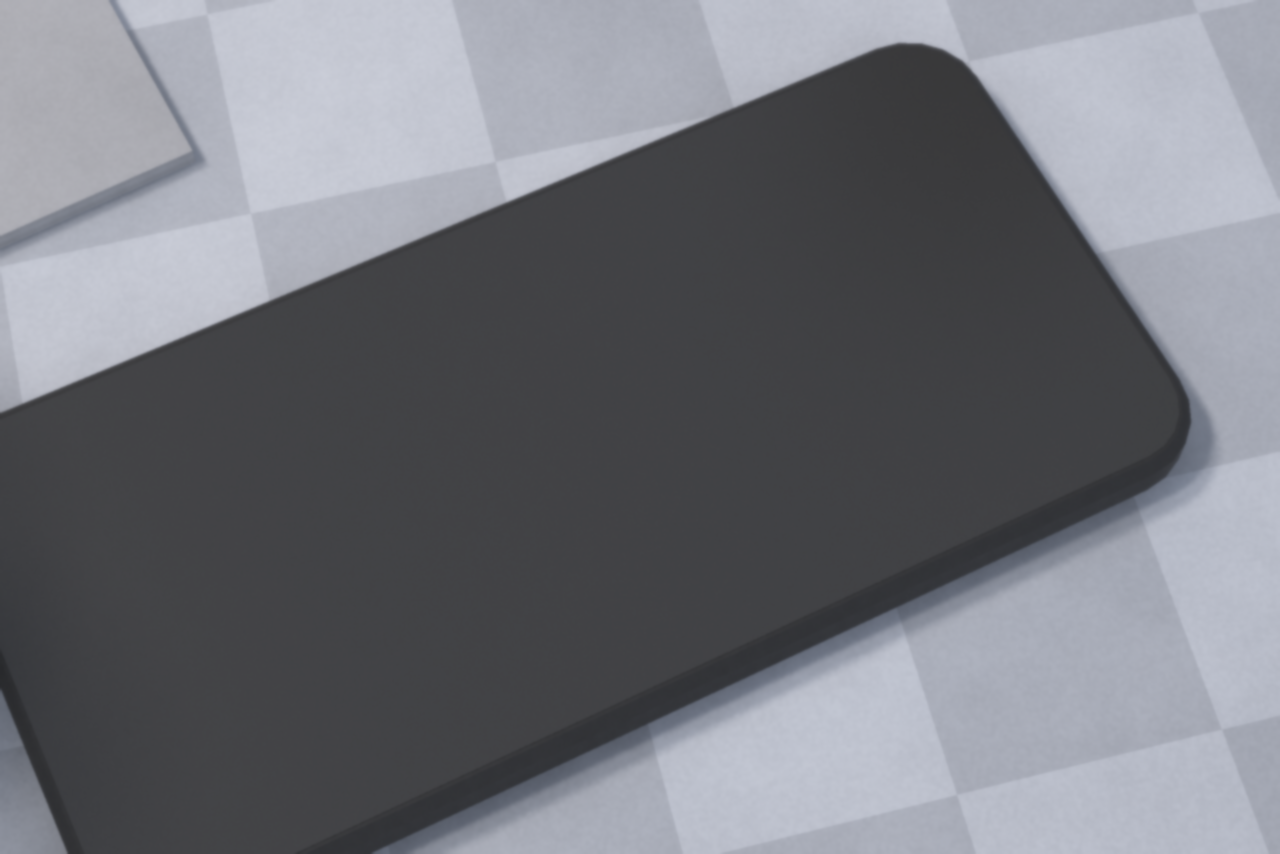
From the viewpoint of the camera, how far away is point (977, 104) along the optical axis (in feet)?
1.185

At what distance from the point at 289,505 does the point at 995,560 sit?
9.4 cm

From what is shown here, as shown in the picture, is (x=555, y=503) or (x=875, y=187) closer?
(x=555, y=503)

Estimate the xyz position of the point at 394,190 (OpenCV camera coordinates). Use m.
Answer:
(-0.035, -0.034, 0.364)

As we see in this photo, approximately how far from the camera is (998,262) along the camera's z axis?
350mm

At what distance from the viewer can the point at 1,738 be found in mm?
326

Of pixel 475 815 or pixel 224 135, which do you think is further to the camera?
pixel 224 135

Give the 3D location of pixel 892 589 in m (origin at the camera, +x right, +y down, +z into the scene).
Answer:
(0.033, 0.021, 0.329)

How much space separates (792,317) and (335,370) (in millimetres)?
63

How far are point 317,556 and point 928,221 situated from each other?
0.318 ft

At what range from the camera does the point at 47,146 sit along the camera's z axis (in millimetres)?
364

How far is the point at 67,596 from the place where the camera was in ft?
1.071

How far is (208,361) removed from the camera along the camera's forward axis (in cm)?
34.2

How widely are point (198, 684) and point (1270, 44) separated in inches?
7.21

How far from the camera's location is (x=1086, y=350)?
1.127 ft

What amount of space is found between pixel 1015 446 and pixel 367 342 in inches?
3.48

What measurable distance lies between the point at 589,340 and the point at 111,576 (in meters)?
0.071

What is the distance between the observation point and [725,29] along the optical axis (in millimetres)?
377

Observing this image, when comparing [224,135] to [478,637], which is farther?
[224,135]

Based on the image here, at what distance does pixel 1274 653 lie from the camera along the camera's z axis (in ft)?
1.091

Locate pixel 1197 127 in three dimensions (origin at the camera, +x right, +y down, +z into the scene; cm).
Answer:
(8.2, -4.4, 37.0)
